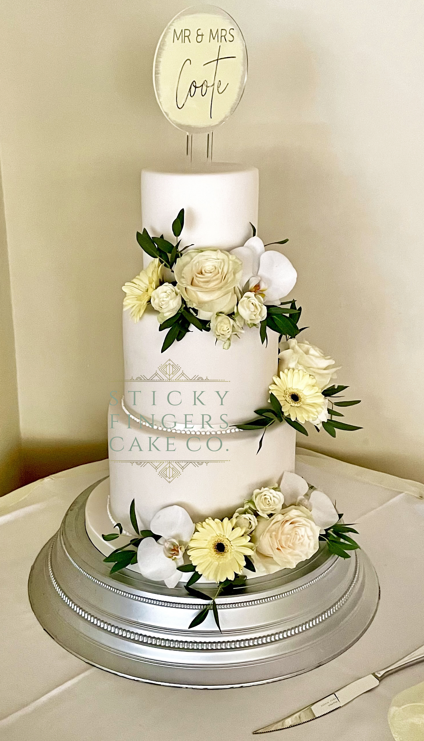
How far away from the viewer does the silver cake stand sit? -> 1.25 meters
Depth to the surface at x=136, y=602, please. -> 1.27 meters
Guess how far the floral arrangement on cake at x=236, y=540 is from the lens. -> 1.25 meters
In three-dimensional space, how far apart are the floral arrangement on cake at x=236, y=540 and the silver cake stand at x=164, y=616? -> 0.13 meters
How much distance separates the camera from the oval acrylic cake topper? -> 1.27 meters
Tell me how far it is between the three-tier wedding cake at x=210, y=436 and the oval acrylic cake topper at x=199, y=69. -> 0.46 meters
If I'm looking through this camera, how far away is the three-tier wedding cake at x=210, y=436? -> 1.29 meters
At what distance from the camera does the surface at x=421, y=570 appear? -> 1.43 meters
